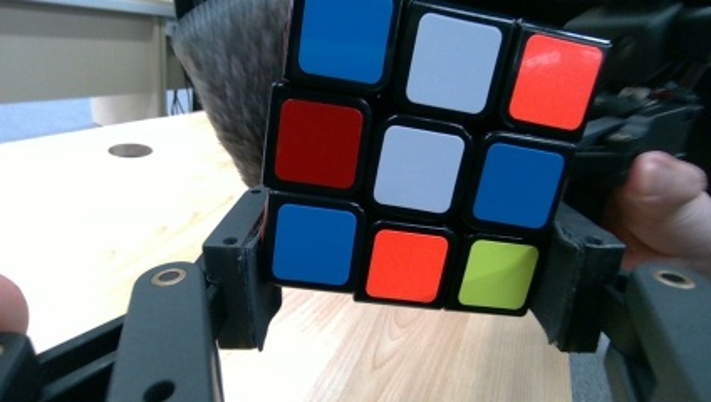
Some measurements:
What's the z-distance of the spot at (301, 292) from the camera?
approx. 294 millimeters
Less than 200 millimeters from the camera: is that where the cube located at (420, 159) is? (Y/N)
Y
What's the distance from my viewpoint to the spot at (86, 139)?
approx. 451 millimeters
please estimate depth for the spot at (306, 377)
approx. 227 millimeters
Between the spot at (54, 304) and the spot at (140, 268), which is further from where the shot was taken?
the spot at (140, 268)
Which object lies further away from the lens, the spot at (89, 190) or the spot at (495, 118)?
the spot at (89, 190)
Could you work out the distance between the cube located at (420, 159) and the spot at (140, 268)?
approx. 278 millimeters
